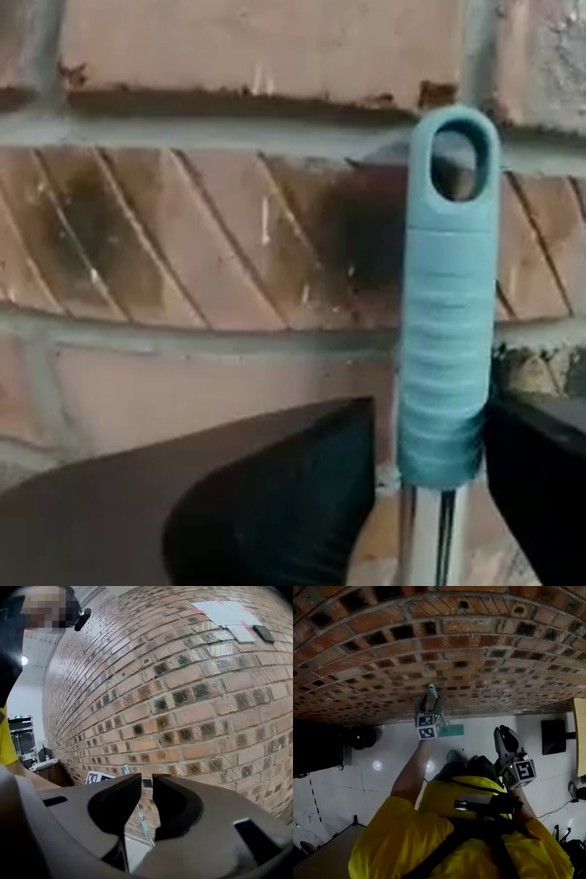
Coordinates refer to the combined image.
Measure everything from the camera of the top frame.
Measured in 3D, the distance from point (330, 64) to point (423, 103) is 0.026 m.
In the real scene, point (381, 64) and the teal grip at pixel (449, 281) are separated by 0.059 m, point to point.
Measured from the camera, the teal grip at pixel (449, 281) is 0.081 m away.
The picture puts point (423, 103) at a depth of 0.079 m.
